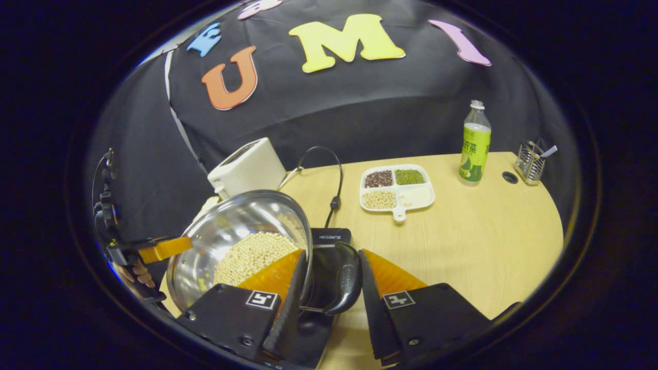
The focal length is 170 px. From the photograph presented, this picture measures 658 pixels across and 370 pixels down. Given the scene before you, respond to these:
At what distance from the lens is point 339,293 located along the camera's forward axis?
0.306 ft

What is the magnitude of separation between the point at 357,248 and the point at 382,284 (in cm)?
17.7

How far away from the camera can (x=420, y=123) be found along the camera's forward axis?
449mm

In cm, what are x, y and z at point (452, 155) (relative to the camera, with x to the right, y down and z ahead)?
(37.1, -11.6, 39.1)

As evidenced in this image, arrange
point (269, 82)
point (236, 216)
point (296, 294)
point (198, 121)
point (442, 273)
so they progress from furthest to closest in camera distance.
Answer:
point (198, 121) > point (269, 82) > point (236, 216) > point (442, 273) > point (296, 294)

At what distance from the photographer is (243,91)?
0.456m

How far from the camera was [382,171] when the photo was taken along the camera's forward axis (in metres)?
0.399

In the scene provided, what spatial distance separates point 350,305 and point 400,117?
55.8cm

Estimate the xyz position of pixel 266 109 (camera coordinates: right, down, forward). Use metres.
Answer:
(-0.236, -0.335, 0.510)

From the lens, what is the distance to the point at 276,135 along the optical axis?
22.77 inches

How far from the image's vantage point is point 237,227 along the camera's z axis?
222 millimetres

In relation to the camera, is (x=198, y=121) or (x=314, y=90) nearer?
(x=314, y=90)

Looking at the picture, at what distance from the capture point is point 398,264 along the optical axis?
0.208 metres

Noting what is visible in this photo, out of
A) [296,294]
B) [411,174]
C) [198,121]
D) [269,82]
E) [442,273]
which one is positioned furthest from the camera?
[198,121]

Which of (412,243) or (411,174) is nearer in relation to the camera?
(412,243)

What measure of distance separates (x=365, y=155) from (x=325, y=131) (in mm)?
174

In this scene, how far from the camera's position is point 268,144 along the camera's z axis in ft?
1.413

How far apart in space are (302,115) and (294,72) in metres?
0.192

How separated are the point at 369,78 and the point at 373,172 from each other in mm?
350

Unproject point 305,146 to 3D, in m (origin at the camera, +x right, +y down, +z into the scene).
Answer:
(-0.093, -0.183, 0.595)

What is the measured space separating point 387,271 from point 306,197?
12.76 inches

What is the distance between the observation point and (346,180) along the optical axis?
1.401ft

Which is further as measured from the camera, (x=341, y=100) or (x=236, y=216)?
(x=341, y=100)
